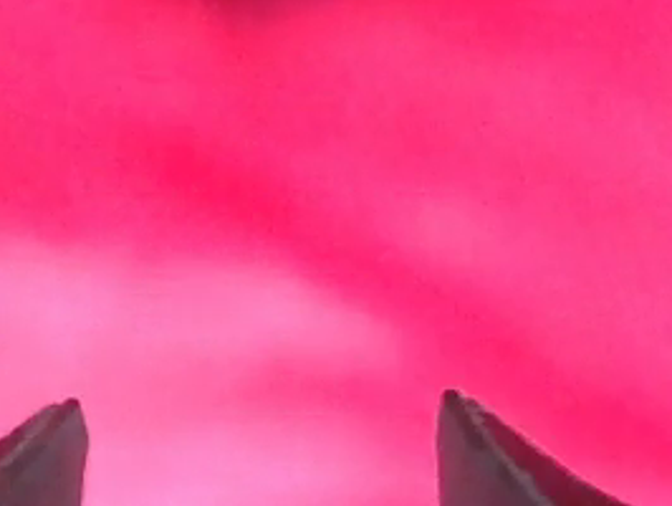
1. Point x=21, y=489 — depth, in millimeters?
112 millimeters
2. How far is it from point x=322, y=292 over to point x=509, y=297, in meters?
0.036 meters
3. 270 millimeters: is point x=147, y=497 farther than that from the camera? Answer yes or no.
no
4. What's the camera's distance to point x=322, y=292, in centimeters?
19.2 centimeters
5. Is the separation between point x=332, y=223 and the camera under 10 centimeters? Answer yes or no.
no
